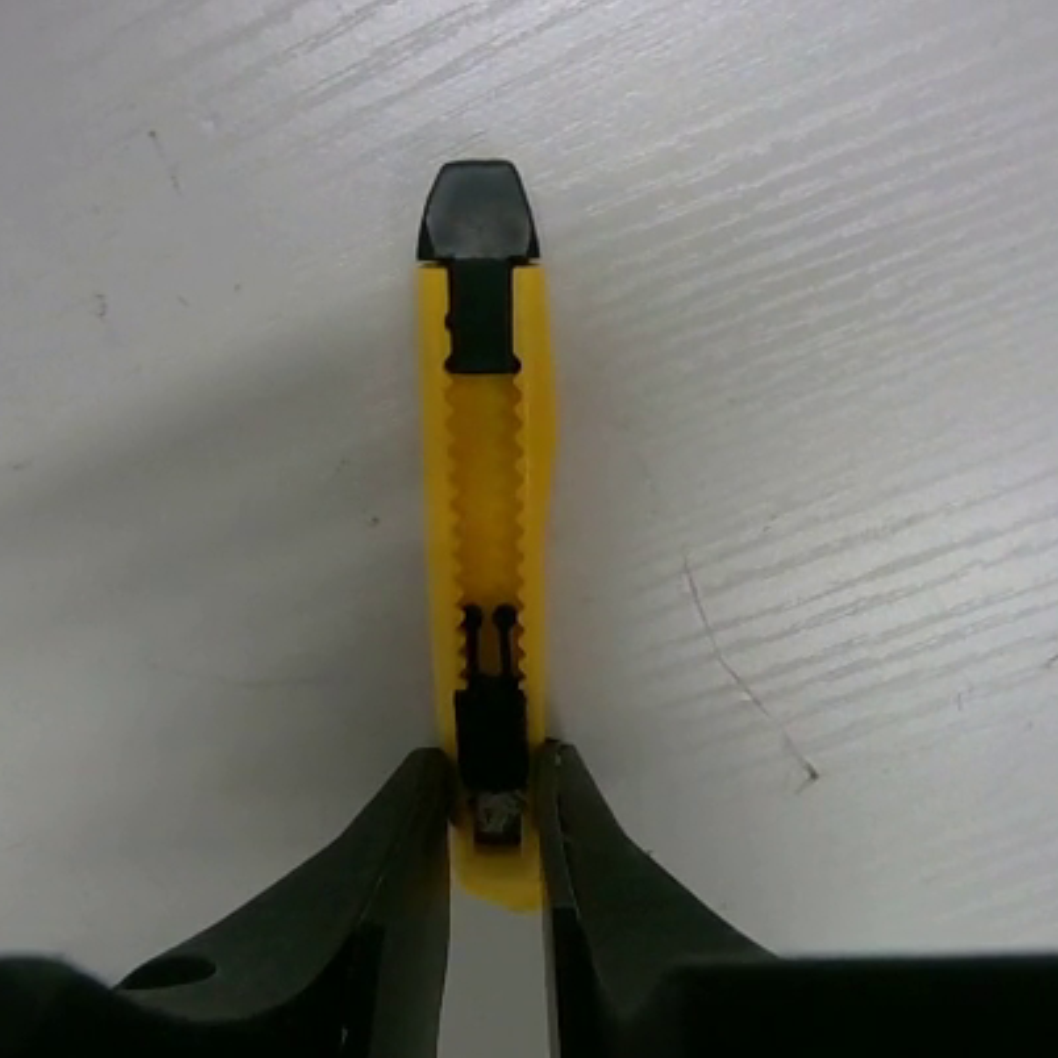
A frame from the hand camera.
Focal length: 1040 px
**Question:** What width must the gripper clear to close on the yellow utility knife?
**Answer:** 0.6 in

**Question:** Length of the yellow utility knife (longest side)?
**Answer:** 3.9 in

